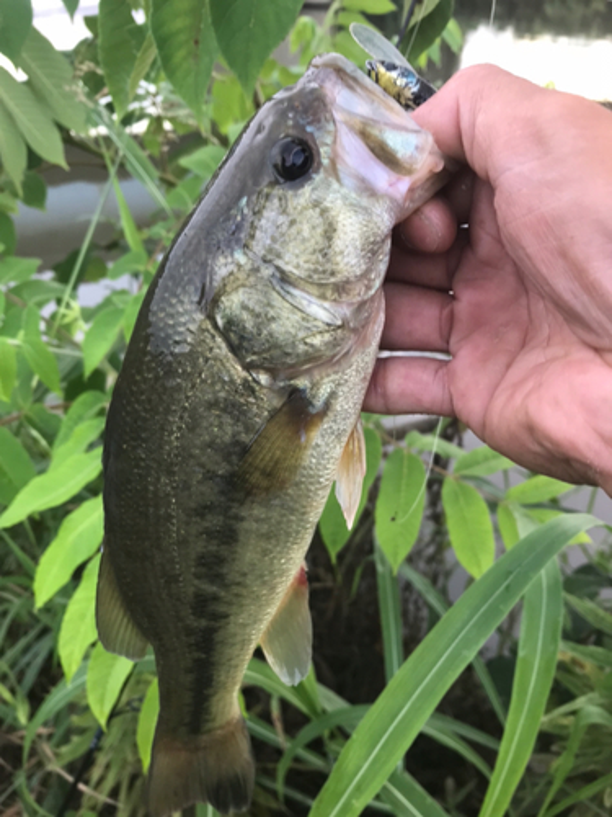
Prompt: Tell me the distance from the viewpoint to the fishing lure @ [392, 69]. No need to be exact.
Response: 10in

